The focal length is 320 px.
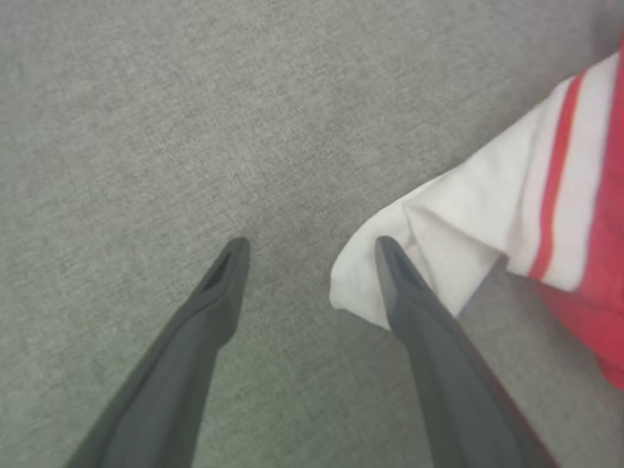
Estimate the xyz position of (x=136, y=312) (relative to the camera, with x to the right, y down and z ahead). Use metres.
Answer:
(-0.062, 0.028, 0.114)

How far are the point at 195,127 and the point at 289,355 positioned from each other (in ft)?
0.313

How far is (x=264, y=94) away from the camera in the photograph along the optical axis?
0.430 ft

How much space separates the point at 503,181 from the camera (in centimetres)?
9.3

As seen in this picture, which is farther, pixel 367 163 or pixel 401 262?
pixel 367 163

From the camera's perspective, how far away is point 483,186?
95mm

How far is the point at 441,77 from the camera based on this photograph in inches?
5.21

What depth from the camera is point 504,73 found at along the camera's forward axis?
0.436ft

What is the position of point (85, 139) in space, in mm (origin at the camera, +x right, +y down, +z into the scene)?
(-92, -38, 128)

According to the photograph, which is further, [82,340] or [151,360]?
[82,340]

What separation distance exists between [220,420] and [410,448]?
65 millimetres

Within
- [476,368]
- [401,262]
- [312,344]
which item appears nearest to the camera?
[476,368]

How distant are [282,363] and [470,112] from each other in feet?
0.409

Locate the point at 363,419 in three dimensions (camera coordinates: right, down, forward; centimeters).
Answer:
(1.7, 6.3, 10.8)

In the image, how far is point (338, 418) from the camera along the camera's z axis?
0.108 metres

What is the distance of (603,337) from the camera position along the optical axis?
0.084 metres

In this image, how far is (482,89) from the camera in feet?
0.430

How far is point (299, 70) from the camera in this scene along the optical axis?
0.134 metres

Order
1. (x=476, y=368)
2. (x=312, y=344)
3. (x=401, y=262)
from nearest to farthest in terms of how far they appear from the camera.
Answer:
(x=476, y=368), (x=401, y=262), (x=312, y=344)

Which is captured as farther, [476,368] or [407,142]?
[407,142]

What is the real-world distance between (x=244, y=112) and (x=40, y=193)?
8.6cm

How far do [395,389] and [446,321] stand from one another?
0.167ft

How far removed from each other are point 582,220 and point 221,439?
0.127m
